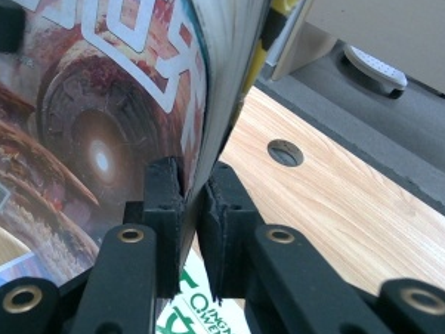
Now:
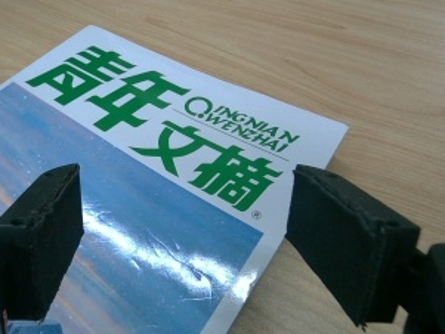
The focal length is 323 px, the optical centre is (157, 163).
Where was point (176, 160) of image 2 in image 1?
out of view
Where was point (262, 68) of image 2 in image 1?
hidden
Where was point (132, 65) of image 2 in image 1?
hidden
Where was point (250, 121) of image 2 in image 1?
[227, 331]
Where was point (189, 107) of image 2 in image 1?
[193, 300]
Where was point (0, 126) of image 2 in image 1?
hidden
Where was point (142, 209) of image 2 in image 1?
out of view
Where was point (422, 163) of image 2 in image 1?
out of view
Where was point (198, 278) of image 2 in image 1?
out of view
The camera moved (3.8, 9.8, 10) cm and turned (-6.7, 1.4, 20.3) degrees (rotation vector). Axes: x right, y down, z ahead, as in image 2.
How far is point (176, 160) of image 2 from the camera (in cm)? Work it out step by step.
Same point in image 1: out of view, so can't triangulate
Estimated depth ≈ 15.7 cm
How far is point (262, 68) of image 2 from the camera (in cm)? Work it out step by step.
Same point in image 1: hidden, so can't triangulate
Estimated depth ≈ 21.9 cm
